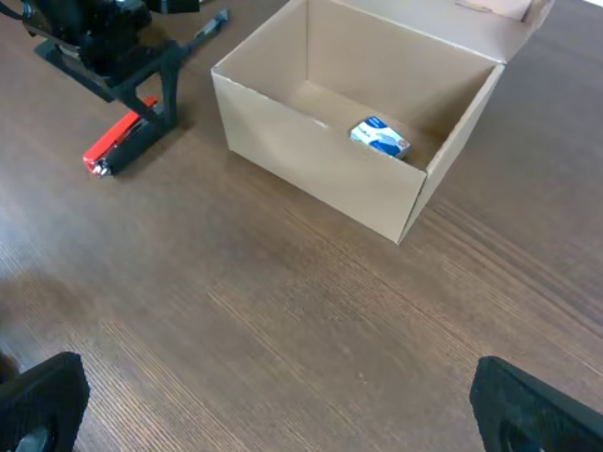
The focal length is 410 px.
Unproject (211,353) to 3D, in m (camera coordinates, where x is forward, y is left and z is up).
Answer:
(0.312, 0.070, -0.099)

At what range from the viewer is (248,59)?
35.2cm

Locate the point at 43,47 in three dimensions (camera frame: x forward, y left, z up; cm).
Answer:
(35.2, 23.3, 16.2)

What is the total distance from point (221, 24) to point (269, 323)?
1.298 feet

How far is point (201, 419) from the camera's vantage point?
289 millimetres

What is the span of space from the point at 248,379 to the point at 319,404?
0.06 meters

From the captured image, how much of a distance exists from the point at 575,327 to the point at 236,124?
323 millimetres

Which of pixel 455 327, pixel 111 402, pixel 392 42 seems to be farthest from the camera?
pixel 392 42

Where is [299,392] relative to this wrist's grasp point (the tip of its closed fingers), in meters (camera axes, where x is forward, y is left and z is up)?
(0.204, -0.004, -0.087)

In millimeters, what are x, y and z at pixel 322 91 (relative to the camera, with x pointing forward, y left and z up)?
(454, -23, 150)

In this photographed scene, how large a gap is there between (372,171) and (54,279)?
28.2 cm

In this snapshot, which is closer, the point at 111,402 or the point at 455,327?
the point at 111,402

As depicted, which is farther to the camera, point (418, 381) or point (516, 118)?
point (516, 118)

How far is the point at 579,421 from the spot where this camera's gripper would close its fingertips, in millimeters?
57

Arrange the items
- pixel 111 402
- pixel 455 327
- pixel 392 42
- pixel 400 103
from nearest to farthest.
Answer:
1. pixel 111 402
2. pixel 455 327
3. pixel 392 42
4. pixel 400 103

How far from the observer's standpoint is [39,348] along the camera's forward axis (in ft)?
1.02

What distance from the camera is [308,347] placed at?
31.5 cm

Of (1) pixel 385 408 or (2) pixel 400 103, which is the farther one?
(2) pixel 400 103

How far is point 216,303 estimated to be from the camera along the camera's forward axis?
0.33 metres

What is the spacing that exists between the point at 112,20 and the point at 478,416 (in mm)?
327

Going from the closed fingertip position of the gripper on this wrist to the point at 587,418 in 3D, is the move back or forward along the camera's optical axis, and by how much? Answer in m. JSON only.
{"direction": "back", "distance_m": 0.028}

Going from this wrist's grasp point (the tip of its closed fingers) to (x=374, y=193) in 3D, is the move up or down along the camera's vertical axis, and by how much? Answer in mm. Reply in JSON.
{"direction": "up", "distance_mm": 59}

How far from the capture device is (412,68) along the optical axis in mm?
375

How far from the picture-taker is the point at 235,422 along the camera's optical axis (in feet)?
0.94

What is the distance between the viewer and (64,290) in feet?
1.10

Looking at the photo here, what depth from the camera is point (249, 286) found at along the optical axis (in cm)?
34.0

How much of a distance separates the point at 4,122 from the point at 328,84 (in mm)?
363
